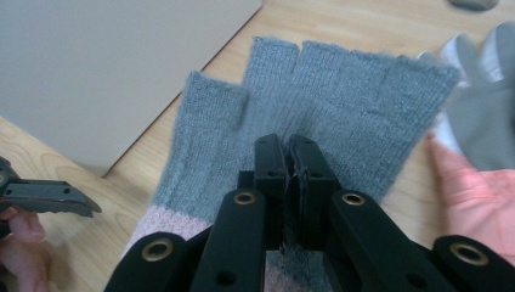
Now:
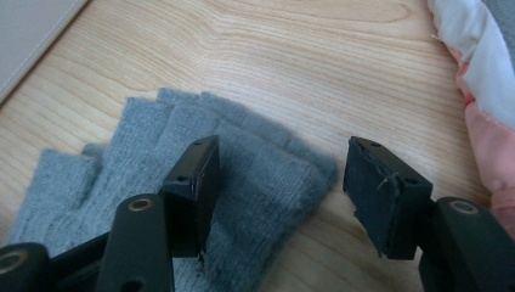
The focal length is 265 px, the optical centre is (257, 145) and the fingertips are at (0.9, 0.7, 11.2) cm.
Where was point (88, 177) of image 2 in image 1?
[241, 162]
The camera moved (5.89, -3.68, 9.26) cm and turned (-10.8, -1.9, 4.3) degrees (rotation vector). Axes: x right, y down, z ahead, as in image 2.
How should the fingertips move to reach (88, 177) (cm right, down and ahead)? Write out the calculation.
Match in image 1: (241, 162)
Lens distortion: small
Corrected for the turn = (241, 162) rotated by (10.8, 1.9, -4.3) degrees = (249, 113)
Disparity in x = 249 - 88 = 161 px
Pixels from centre = 249 - 257 = -8 px
Depth = (focal length * move right - pixels from centre * move ahead) / disparity = (265 * 5.89 - (-8) * 9.26) / 161 = (1560.85 - (-74.08)) / 161 = 1634.93 / 161 = 10.2 cm
Right of the camera = (x - centre x) * depth / focal length = (88 - 257) * 10.2 / 265 = -6.5 cm
Down from the camera = (y - centre y) * depth / focal length = (177 - 145) * 10.2 / 265 = 1.2 cm
From the fingertips = (right, down, depth) - fingertips = (-6.5, 1.2, 10.2) - (0.9, 0.7, 11.2) = (-7.4, 0.5, -1.0) cm
Between the fingers? no
